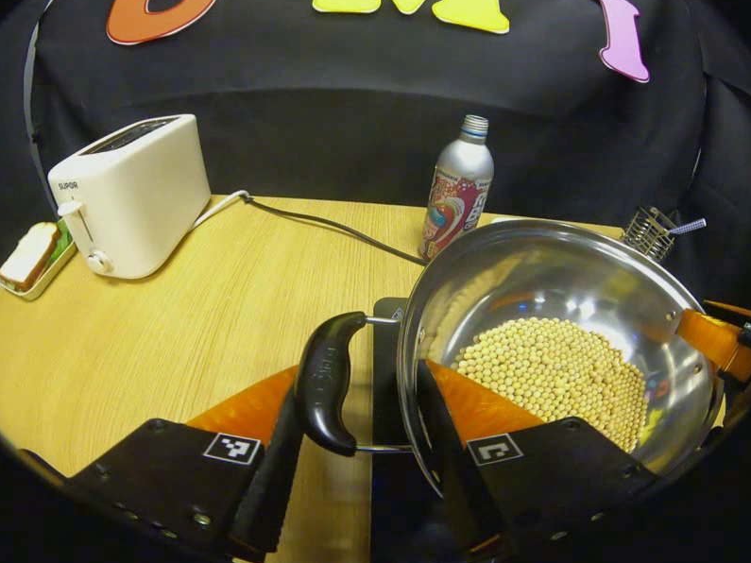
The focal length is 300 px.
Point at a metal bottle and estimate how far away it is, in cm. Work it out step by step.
Pixel: (459, 189)
Opposite edges: (433, 183), (488, 194)
Size in pixels = sqrt((488 - 433)^2 + (194 - 183)^2) = 56 px
Actual size: about 5.2 cm
Depth = focal length * actual size / size in pixels = 300 * 5.2 / 56 = 27.9 cm
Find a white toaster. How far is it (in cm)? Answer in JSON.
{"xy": [130, 194], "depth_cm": 21.1}
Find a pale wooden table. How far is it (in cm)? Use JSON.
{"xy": [168, 321], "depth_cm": 22.3}
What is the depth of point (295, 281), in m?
0.289
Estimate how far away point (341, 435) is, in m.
0.092
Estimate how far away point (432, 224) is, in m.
0.302
